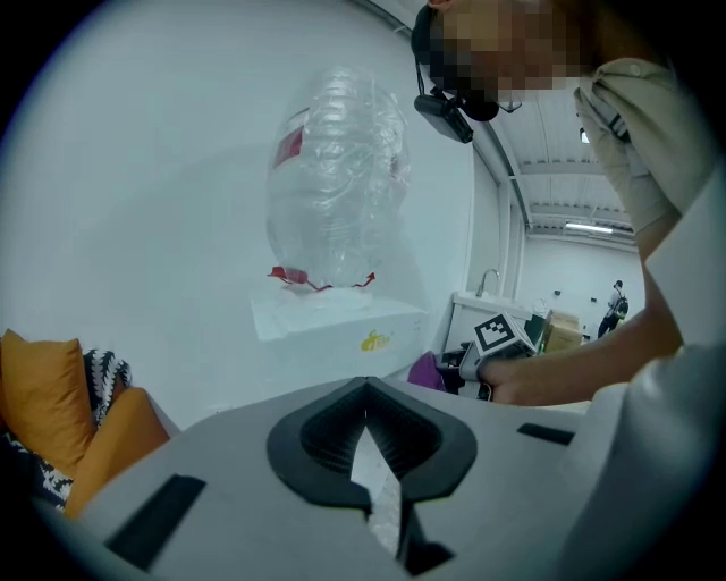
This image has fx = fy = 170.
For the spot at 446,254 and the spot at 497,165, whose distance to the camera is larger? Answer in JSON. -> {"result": "spot at 497,165"}
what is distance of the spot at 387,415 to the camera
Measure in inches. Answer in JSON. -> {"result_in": 3}
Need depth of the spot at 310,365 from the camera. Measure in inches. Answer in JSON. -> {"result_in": 7}
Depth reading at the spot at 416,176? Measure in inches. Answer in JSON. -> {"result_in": 30}
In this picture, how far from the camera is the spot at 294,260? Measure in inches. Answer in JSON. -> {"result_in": 10}
